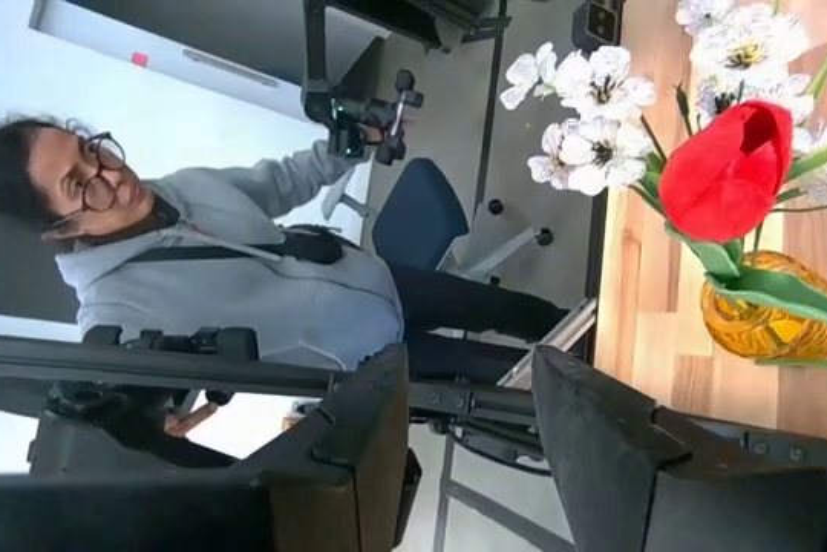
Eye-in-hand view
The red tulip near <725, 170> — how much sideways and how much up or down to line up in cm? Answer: right 6.3 centimetres, up 3.7 centimetres
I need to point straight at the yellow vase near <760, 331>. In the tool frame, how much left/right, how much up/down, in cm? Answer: right 19.8 centimetres, down 8.8 centimetres
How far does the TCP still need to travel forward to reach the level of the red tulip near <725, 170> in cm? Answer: 3.0 centimetres
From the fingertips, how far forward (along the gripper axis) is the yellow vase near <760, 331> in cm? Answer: 18.7 centimetres
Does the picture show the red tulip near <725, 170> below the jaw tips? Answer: no
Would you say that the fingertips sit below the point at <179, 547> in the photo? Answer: no
